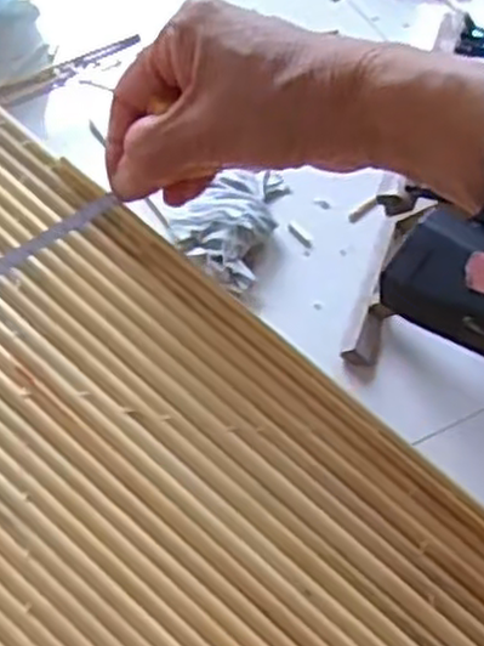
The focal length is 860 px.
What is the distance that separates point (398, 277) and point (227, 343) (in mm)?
96

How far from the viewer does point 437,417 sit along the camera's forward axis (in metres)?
0.953

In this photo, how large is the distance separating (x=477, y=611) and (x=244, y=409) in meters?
0.119

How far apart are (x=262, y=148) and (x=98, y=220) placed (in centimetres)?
8.4

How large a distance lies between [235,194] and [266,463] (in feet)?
2.360

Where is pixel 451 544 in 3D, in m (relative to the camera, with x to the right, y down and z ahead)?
(0.082, 0.087, 0.333)

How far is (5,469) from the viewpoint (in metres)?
0.322

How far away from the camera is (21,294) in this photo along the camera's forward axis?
359mm

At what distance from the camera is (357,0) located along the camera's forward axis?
1.297 meters

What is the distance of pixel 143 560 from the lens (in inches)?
12.36

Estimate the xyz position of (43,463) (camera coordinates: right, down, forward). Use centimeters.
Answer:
(-7.7, 5.4, 32.6)

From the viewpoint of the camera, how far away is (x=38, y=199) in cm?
38.7

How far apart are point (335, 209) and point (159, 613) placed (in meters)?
0.784

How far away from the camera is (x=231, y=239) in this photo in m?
0.998

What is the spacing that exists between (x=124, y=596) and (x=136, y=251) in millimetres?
151

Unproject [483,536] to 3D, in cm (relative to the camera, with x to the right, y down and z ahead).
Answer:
(9.5, 8.4, 33.4)

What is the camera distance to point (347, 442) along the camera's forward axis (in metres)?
0.349

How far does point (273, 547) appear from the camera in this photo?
0.325 metres
